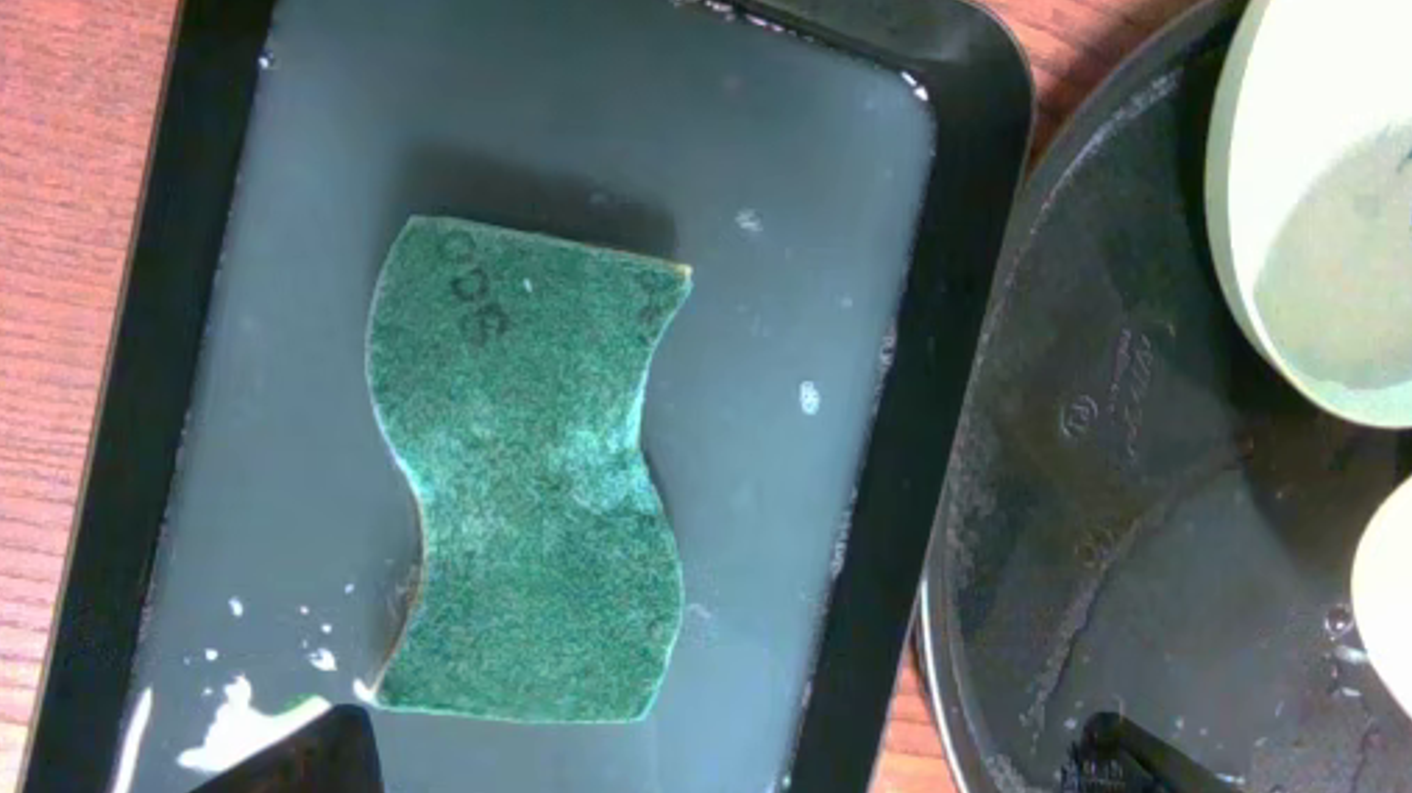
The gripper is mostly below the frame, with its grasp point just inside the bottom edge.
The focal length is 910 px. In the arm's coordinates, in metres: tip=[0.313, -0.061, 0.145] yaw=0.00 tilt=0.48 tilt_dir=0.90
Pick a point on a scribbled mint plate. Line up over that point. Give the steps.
Scribbled mint plate: at (1402, 171)
Where the gripper would land: (556, 534)
Offset right in the image ≈ 0.274 m
Offset up in the image ≈ 0.107 m
Image right, in the arm's axes = (cos(yaw), sin(yaw)) = (cos(0.00), sin(0.00)) = (1.000, 0.000)
Image up, in the arm's axes = (-sin(yaw), cos(yaw)) = (0.000, 1.000)
Move = offset right × image right + offset up × image up = 0.274 × (1.000, 0.000) + 0.107 × (0.000, 1.000) = (0.274, 0.107) m
Goal = tip + move = (0.313, -0.061) + (0.274, 0.107) = (0.587, 0.046) m
Distance to move = √(0.274² + 0.107²) = 0.294 m
Lined up already (within 0.02 m)? 0.294 ≥ 0.02, so no
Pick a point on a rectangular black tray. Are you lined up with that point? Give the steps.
Rectangular black tray: at (942, 301)
Where the gripper would land: (556, 534)
Offset right in the image ≈ 0.105 m
Offset up in the image ≈ 0.059 m
Image right, in the arm's axes = (cos(yaw), sin(yaw)) = (cos(0.00), sin(0.00)) = (1.000, 0.000)
Image up, in the arm's axes = (-sin(yaw), cos(yaw)) = (0.000, 1.000)
Move = offset right × image right + offset up × image up = 0.105 × (1.000, 0.000) + 0.059 × (0.000, 1.000) = (0.105, 0.059) m
Goal = tip + move = (0.313, -0.061) + (0.105, 0.059) = (0.418, -0.002) m
Distance to move = √(0.105² + 0.059²) = 0.120 m
Lined up (within 0.02 m)? 0.120 ≥ 0.02, so no
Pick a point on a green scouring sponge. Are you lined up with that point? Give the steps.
Green scouring sponge: at (527, 466)
Where the gripper would land: (556, 534)
Offset right in the image ≈ -0.006 m
Offset up in the image ≈ 0.017 m
Image right, in the arm's axes = (cos(yaw), sin(yaw)) = (cos(0.00), sin(0.00)) = (1.000, 0.000)
Image up, in the arm's axes = (-sin(yaw), cos(yaw)) = (0.000, 1.000)
Move = offset right × image right + offset up × image up = -0.006 × (1.000, 0.000) + 0.017 × (0.000, 1.000) = (-0.006, 0.017) m
Goal = tip + move = (0.313, -0.061) + (-0.006, 0.017) = (0.307, -0.044) m
Distance to move = √((-0.006)² + 0.017²) = 0.018 m
Lined up (within 0.02 m)? 0.018 < 0.02, so yes
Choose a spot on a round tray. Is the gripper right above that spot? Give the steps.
Round tray: at (1137, 496)
Where the gripper would land: (556, 534)
Offset right in the image ≈ 0.188 m
Offset up in the image ≈ 0.000 m
Image right, in the arm's axes = (cos(yaw), sin(yaw)) = (cos(0.00), sin(0.00)) = (1.000, 0.000)
Image up, in the arm's axes = (-sin(yaw), cos(yaw)) = (0.000, 1.000)
Move = offset right × image right + offset up × image up = 0.188 × (1.000, 0.000) + 0.000 × (0.000, 1.000) = (0.188, 0.000) m
Goal = tip + move = (0.313, -0.061) + (0.188, 0.000) = (0.501, -0.061) m
Distance to move = √(0.188² + 0.000²) = 0.188 m
Lined up (within 0.02 m)? 0.188 ≥ 0.02, so no
